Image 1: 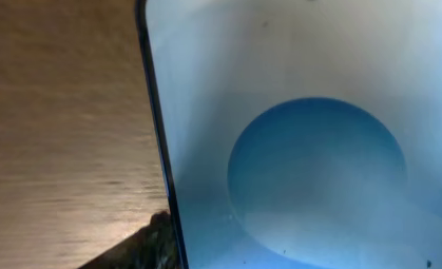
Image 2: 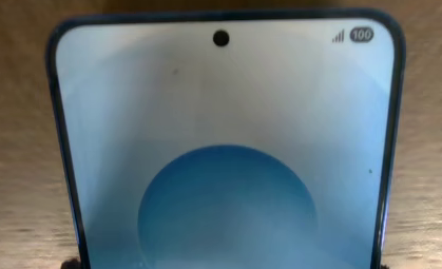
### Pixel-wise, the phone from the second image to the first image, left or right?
right

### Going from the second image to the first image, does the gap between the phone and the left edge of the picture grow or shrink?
grow

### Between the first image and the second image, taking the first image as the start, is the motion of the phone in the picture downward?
yes

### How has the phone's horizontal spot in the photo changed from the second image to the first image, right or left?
right

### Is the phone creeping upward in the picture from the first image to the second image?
no

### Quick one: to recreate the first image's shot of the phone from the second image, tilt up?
no

